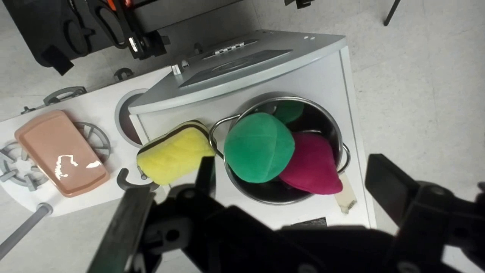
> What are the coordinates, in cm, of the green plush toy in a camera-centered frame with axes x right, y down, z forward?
(1.5, 1.0, 23.5)
